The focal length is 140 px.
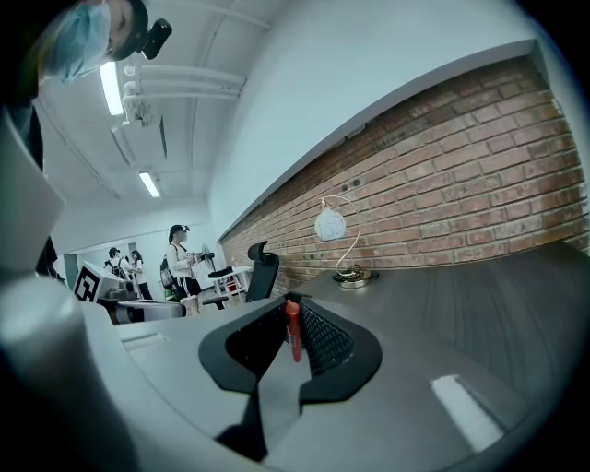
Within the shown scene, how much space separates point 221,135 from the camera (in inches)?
71.13

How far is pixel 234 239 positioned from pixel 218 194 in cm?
94.5

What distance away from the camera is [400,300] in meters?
0.34

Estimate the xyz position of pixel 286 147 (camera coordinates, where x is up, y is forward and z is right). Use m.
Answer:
(0.509, 0.761, -0.059)

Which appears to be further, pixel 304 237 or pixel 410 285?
pixel 304 237

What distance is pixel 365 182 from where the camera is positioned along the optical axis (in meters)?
0.59

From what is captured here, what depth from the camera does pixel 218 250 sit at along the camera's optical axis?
12.743 ft

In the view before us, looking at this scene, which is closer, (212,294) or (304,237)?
(304,237)

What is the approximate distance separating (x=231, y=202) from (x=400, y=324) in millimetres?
2016

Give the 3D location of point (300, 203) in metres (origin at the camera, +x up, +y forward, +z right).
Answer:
(0.198, 0.957, 0.034)

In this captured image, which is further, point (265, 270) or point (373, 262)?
point (265, 270)

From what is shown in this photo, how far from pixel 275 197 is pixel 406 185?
97.2 cm

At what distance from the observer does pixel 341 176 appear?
2.227 feet

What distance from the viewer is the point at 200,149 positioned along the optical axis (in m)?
2.13

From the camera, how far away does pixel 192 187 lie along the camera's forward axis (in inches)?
128.95

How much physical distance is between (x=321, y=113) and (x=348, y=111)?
0.15 metres

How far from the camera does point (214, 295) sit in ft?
10.28
